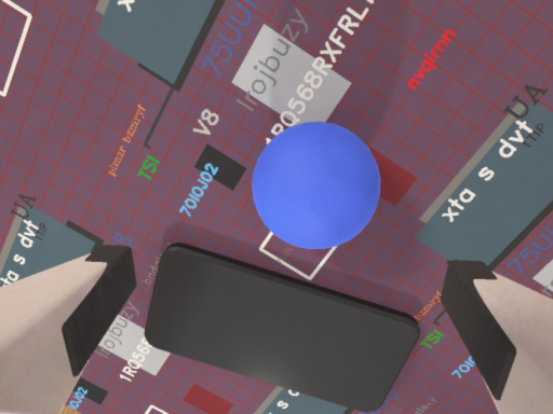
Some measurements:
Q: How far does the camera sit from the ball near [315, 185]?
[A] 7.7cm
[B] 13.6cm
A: B
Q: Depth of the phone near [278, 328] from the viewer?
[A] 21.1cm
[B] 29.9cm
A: A
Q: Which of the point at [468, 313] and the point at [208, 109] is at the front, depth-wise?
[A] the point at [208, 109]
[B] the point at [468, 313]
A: B
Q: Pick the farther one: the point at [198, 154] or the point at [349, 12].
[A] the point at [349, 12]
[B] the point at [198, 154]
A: B
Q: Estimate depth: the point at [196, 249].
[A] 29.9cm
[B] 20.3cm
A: B
